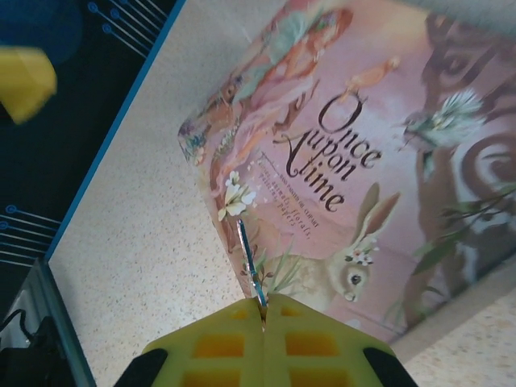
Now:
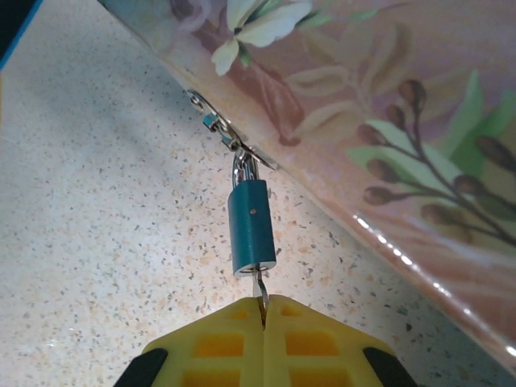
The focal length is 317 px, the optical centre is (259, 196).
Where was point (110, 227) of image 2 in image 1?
[186, 283]
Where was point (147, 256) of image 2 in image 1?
[212, 296]
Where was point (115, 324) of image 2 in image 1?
hidden
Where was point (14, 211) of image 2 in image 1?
[113, 286]
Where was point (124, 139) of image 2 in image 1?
[187, 227]
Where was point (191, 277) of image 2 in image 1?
hidden
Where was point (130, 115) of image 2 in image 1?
[188, 212]
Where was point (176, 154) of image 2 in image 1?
hidden
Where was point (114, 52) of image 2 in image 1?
[172, 171]
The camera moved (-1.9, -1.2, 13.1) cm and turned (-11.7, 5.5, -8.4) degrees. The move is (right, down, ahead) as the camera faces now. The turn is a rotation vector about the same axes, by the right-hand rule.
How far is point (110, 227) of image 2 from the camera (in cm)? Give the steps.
In image 1: (186, 283)
Lens distortion: small
Corrected for the turn = (186, 283) rotated by (11.7, -5.5, 8.4) degrees = (149, 204)
Parallax in x = 149 - 110 = 39 px
Pixels from centre = 149 - 259 = -110 px
Depth = (focal length × move right - pixels from centre × move ahead) / parallax = (317 × (-1.9) - (-110) × 13.1) / 39 = (-602.3 - (-1441)) / 39 = 838.7 / 39 = 21.5 cm
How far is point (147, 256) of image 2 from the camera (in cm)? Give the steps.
In image 1: (212, 296)
Lens distortion: small
Corrected for the turn = (212, 296) rotated by (11.7, -5.5, 8.4) degrees = (174, 220)
Parallax in y = 220 - 256 = -36 px
Pixels from centre = 220 - 196 = 24 px
Depth = (focal length × move down - pixels from centre × move ahead) / parallax = (317 × (-1.2) - 24 × 13.1) / (-36) = (-380.4 - 314.4) / (-36) = -694.8 / (-36) = 19.3 cm
